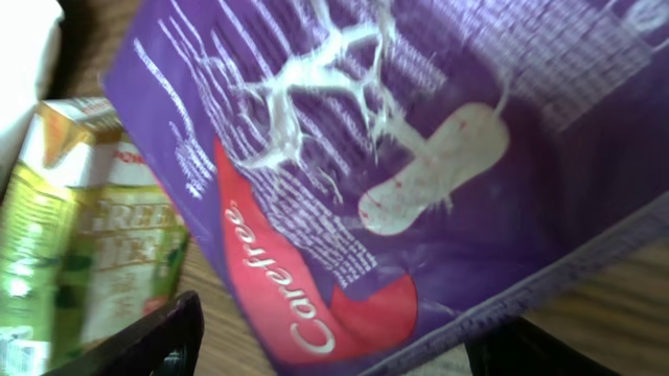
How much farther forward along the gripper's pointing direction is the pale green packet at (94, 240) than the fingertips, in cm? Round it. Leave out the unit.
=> 4
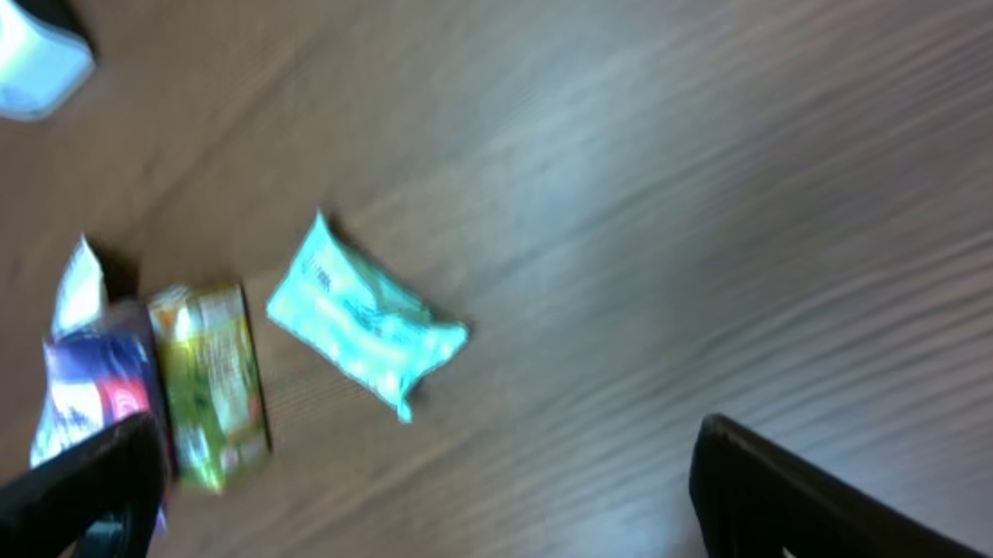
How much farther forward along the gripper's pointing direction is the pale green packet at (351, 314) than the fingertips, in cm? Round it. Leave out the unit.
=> 25
